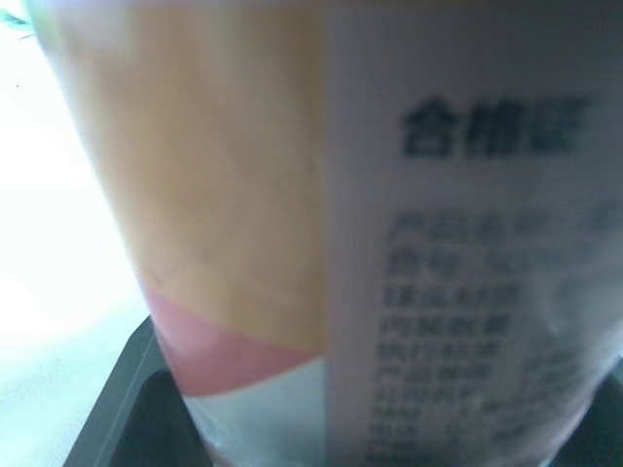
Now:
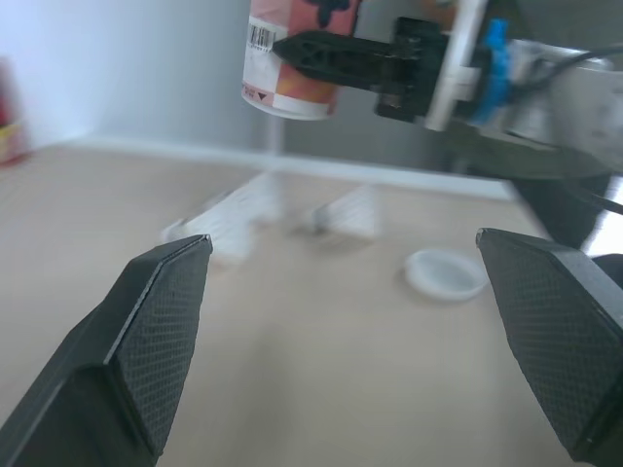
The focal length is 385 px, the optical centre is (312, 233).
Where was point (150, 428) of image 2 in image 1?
on the gripper
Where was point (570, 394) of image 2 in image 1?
on the gripper
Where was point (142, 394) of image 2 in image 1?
on the gripper
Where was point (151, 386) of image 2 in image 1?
on the gripper
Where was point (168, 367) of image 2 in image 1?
on the gripper
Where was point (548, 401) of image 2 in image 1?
on the gripper
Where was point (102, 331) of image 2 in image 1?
on the gripper
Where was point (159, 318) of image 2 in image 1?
on the gripper
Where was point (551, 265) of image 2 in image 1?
on the gripper
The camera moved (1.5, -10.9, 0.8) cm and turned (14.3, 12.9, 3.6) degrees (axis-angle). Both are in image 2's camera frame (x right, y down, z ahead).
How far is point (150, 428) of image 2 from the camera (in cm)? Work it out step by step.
In image 1: it moves with the camera, so can't triangulate
Depth by eye ≈ 6.3 cm
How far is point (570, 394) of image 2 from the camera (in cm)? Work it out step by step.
In image 1: it moves with the camera, so can't triangulate
Depth by eye ≈ 6.5 cm
